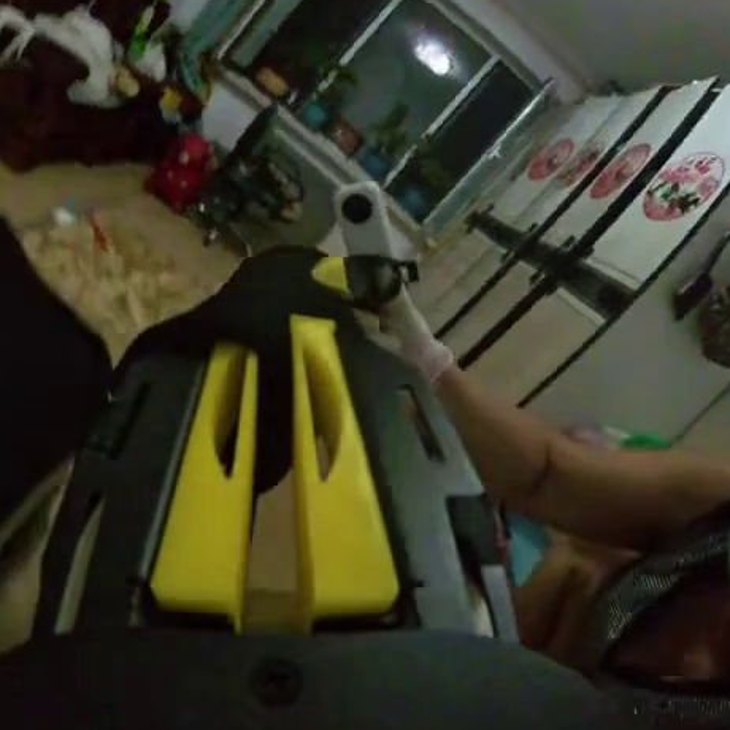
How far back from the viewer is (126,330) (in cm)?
85.3

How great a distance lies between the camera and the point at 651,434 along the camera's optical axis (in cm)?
152.8

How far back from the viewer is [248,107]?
3043 mm

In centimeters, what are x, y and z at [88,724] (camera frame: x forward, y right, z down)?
(3.7, -3.1, 4.5)

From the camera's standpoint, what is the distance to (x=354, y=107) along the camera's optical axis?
3.272 metres

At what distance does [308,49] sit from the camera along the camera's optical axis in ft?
9.863

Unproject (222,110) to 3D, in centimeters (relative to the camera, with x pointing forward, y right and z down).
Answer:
(300.2, -104.5, -199.0)

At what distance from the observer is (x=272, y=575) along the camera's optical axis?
0.754 meters

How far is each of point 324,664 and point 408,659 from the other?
1.1 centimetres

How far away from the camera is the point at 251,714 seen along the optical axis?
1.69 inches

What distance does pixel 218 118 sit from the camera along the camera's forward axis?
3.014 m

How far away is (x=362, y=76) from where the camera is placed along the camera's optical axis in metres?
3.163

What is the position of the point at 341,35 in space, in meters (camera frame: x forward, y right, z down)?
(2.986, -0.084, -2.613)
